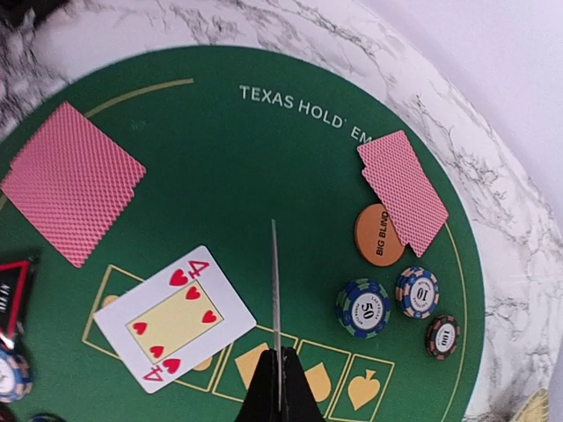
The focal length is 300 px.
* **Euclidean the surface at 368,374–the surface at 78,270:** 22.0 centimetres
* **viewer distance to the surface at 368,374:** 20.3 centimetres
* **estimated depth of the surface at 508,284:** 27.5 centimetres
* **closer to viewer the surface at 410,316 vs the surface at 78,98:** the surface at 78,98
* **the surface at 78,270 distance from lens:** 16.3 centimetres
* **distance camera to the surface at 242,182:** 20.4 centimetres
